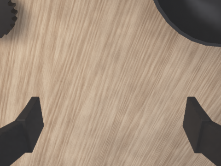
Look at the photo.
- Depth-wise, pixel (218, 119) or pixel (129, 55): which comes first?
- Pixel (129, 55).
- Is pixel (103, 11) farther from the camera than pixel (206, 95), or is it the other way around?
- Pixel (206, 95).
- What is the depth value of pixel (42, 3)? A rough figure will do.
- 20 cm.
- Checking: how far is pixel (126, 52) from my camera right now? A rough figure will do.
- 24 cm.
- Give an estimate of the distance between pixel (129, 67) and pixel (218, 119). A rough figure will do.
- 16 cm.
